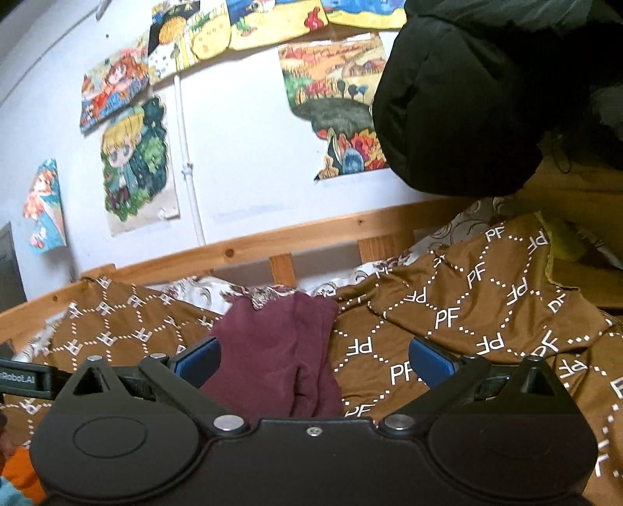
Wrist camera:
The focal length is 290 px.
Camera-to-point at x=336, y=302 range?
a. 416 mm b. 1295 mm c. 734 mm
a
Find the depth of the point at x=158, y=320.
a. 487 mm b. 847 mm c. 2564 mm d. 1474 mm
a
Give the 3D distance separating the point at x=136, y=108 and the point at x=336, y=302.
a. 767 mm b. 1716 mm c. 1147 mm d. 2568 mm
a
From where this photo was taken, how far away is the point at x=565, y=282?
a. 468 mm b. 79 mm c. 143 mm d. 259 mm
d
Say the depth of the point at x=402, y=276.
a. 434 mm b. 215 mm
a
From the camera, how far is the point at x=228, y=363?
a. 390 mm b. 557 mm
a
